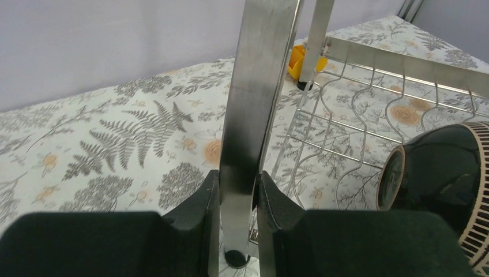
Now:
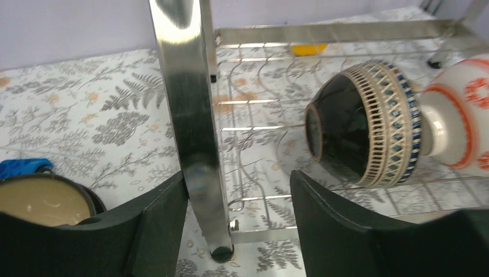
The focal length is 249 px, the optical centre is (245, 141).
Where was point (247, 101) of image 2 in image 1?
hidden
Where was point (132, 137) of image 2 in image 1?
hidden
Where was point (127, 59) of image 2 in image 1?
[90, 102]
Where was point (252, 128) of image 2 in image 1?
hidden
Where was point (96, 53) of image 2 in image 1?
[46, 98]
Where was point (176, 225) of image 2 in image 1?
on the gripper
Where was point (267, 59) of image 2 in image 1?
hidden
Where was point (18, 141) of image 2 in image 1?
out of view
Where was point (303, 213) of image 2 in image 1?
on the gripper
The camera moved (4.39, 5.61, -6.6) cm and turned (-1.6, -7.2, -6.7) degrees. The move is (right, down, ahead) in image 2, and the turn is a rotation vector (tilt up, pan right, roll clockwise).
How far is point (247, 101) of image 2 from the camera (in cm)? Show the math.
Same point in image 1: hidden, so can't triangulate
Estimated depth ≈ 36.4 cm
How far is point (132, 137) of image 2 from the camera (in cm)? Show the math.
Same point in image 1: hidden, so can't triangulate
Estimated depth ≈ 32.3 cm
